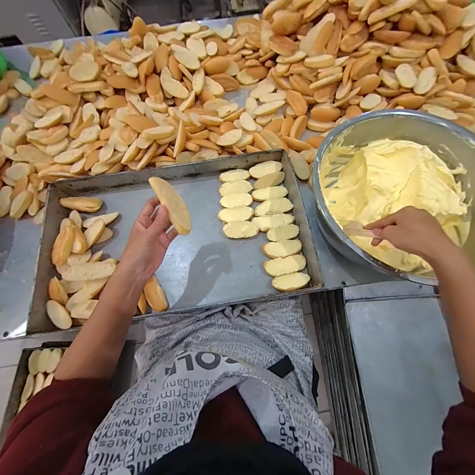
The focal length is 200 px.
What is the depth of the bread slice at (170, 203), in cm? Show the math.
Edge pixels: (156, 177), (188, 234)
True size ≈ 11.1 cm
Apparent size = √((188 - 156)² + (234 - 177)²) = 65 px
Distance from the camera = focal length · true size / apparent size = 200 · 11.1 / 65 = 34.2 cm
